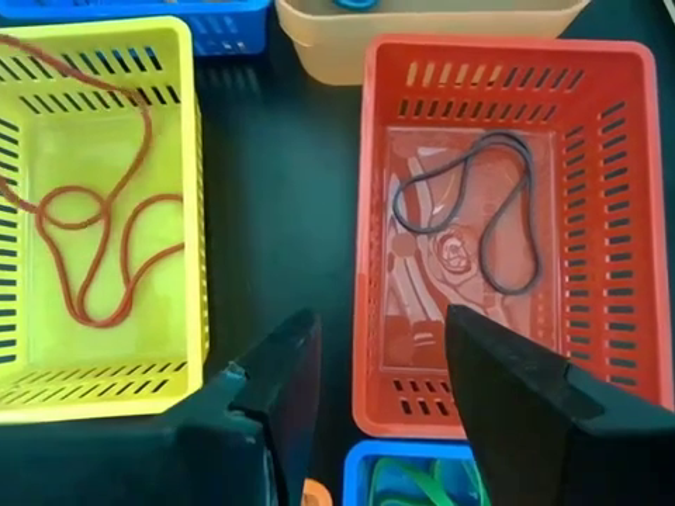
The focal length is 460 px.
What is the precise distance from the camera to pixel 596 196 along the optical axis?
0.654 ft

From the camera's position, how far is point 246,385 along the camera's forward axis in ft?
0.223

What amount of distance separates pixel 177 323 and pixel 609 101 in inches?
8.52

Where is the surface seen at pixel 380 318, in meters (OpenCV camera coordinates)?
(0.020, 0.031, 0.219)

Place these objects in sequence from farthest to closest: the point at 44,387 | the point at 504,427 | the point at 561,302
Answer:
the point at 561,302 > the point at 44,387 > the point at 504,427

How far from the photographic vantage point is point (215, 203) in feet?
0.755

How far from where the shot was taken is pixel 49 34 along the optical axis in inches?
7.06

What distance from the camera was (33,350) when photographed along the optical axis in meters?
0.216

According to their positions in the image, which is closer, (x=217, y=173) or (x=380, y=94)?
(x=380, y=94)

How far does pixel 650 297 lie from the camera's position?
170 mm

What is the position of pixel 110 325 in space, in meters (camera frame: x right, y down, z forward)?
(-0.108, 0.034, 0.216)

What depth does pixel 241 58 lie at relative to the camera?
0.239 metres

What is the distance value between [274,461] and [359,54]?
0.582 feet

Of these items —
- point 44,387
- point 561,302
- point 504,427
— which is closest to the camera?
point 504,427

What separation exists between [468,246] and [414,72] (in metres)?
0.086

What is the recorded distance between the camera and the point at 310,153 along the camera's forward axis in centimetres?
23.3

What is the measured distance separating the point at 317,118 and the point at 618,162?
0.454 feet

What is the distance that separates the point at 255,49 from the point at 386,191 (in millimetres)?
96

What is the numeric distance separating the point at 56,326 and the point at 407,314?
0.168 meters

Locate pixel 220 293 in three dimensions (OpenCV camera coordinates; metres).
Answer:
(-0.058, 0.020, 0.225)

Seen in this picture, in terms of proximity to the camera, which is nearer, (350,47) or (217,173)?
(350,47)

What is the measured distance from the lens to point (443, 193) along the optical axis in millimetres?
227
